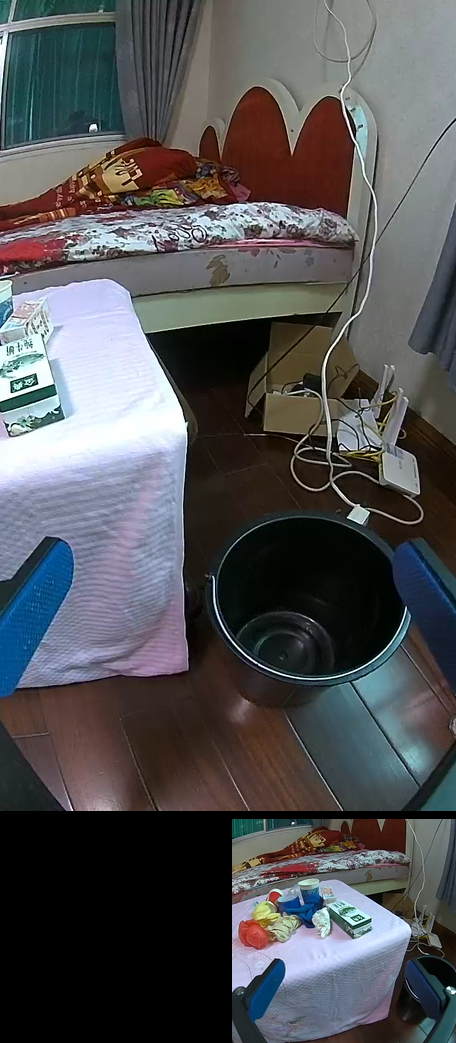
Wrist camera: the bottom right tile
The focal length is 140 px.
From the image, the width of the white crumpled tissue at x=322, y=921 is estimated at 4cm.
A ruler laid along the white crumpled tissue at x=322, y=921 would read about 7cm.
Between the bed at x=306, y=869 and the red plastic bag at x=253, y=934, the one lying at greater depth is the bed.
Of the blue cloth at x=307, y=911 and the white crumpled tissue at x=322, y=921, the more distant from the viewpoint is the blue cloth.
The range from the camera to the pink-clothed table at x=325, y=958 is 28cm.
